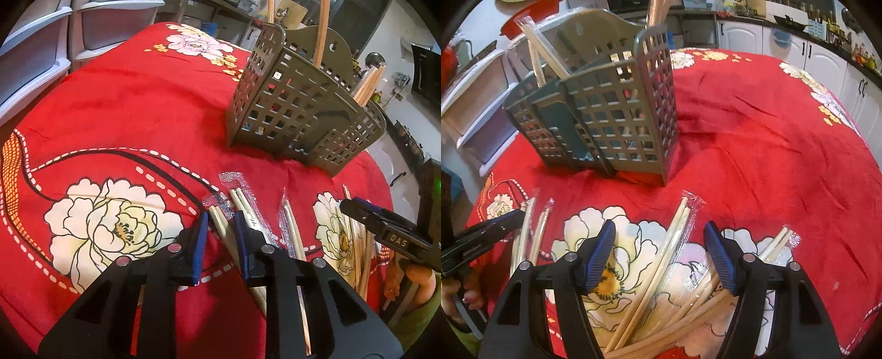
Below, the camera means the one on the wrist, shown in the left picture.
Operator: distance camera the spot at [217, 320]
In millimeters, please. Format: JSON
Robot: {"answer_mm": 78}
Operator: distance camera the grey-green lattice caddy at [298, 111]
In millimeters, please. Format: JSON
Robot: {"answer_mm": 134}
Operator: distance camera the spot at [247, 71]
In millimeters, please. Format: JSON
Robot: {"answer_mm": 150}
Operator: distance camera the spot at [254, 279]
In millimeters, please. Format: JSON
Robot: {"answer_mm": 63}
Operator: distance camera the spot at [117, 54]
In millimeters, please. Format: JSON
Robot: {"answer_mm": 206}
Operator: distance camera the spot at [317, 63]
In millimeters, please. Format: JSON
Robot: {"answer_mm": 126}
